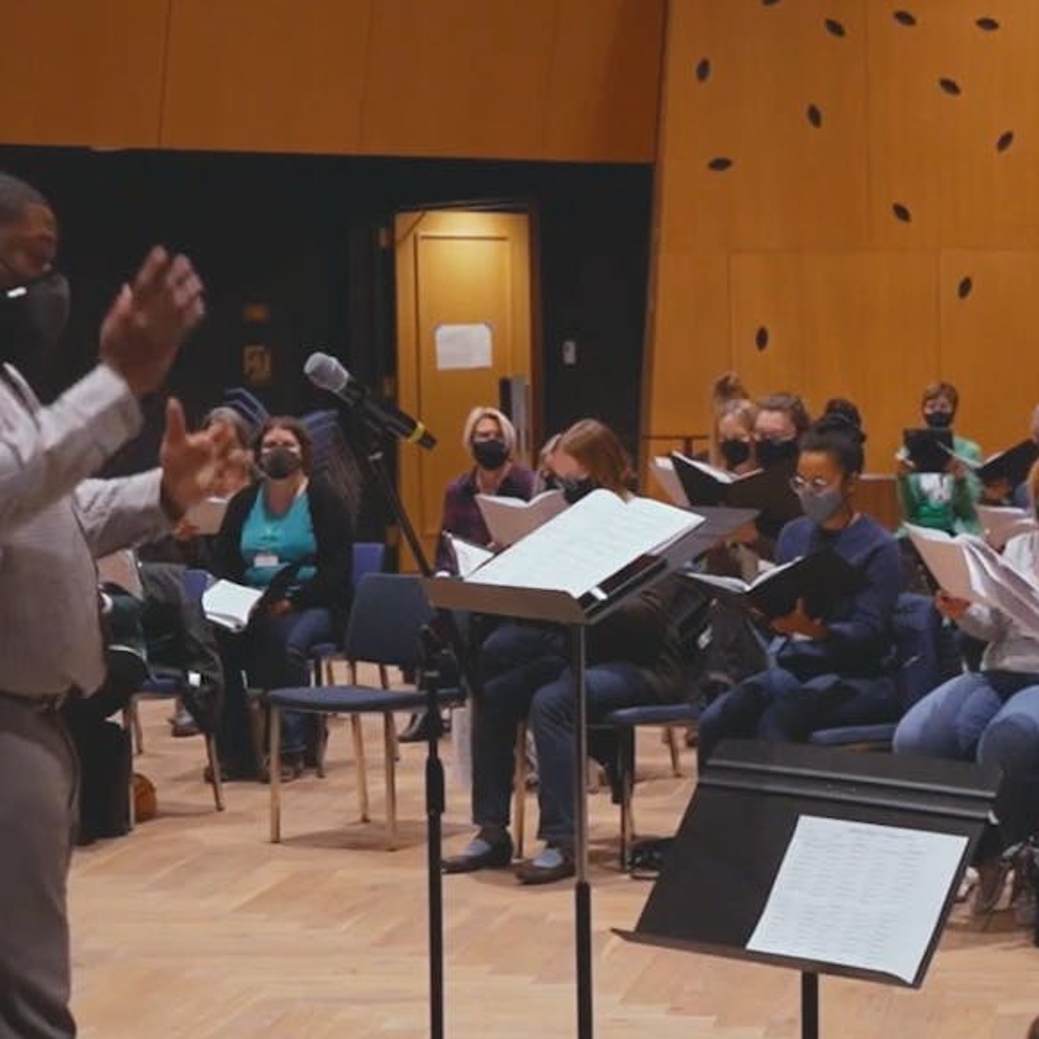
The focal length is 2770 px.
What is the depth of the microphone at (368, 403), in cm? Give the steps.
Edges: (309, 355), (429, 448)
Physical span parallel to the image plane: about 26.2 cm
Span in the image = sqrt((429 - 309)^2 + (448 - 355)^2) = 152 px
Distance = focal length * physical span / span in the image = 2770 * 26.2 / 152 = 477.5 cm
